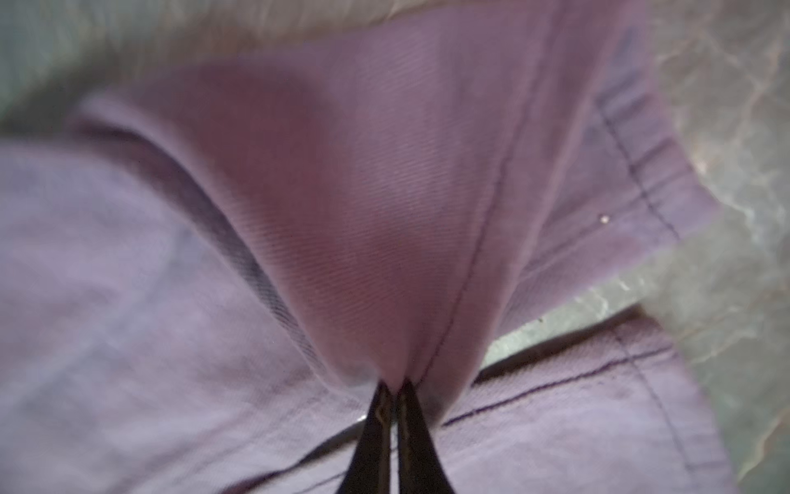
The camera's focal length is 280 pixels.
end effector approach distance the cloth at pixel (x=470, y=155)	2.5 centimetres
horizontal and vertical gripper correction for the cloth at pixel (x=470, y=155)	2.4 centimetres to the right / 7.2 centimetres up
